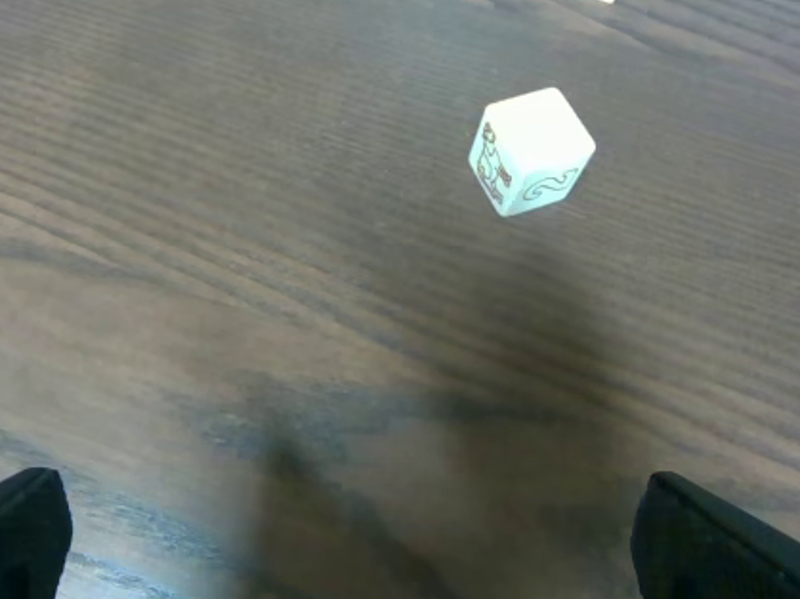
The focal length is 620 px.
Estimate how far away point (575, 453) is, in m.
0.193
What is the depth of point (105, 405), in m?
0.192
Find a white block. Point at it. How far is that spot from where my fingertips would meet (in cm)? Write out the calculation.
Where the fingertips would meet: pixel (339, 504), depth ≈ 9.5 cm
White block: pixel (535, 147), depth ≈ 20.8 cm
Forward = object depth - fingertip depth = 20.8 - 9.5 = 11.3 cm
Right of the fingertips ≈ 6.4 cm
Down from the fingertips ≈ -8.0 cm
Distance = sqrt(forward^2 + right^2 + down^2) = sqrt(11.3^2 + 6.4^2 + (-8.0)^2) = 15.3 cm
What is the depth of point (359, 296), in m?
0.213
